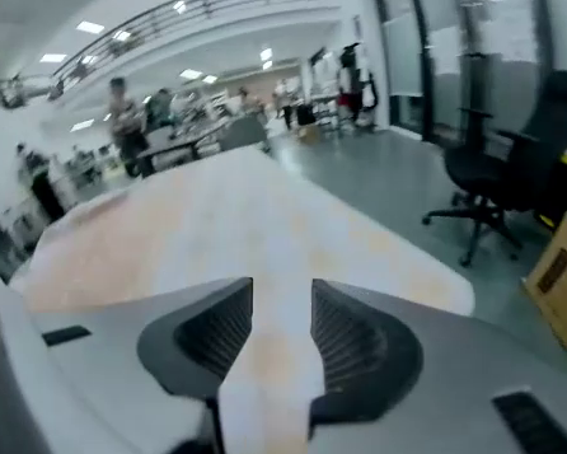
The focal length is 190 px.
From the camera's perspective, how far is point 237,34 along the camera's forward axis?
2.469 meters

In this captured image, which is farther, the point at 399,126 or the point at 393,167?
the point at 399,126

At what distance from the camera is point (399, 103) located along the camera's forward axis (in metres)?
2.605

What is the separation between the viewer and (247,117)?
1.507 m

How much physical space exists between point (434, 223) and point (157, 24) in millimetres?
5526

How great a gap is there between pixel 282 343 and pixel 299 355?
17 mm

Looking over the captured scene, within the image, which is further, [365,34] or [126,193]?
[365,34]

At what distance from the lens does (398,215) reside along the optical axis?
1319mm

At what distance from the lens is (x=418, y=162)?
1.822 metres

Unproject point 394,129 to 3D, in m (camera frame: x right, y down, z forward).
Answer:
(2.013, -1.668, 2.821)

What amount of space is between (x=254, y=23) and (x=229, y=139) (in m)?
3.069

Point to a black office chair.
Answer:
[502,176]

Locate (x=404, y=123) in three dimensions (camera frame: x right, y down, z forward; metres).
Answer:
(2.160, -1.715, 2.689)

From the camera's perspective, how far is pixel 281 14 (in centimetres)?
224.2

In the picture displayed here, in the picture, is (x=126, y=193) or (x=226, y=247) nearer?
(x=226, y=247)

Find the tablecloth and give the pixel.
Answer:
(223, 207)

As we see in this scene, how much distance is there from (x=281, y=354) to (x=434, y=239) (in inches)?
52.55

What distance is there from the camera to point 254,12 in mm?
2131

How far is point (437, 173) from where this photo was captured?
5.170ft
